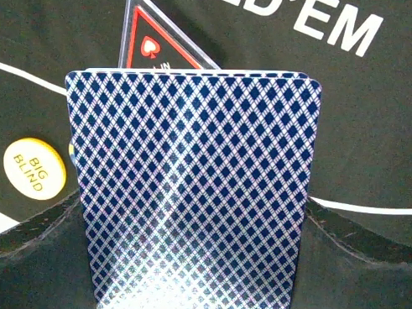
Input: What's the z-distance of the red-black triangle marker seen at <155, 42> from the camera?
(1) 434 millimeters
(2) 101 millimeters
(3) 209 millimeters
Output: (3) 209 millimeters
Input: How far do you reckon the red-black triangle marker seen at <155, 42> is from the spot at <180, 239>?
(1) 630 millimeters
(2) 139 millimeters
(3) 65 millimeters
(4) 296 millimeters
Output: (2) 139 millimeters
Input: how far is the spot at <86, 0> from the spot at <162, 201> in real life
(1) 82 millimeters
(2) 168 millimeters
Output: (2) 168 millimeters
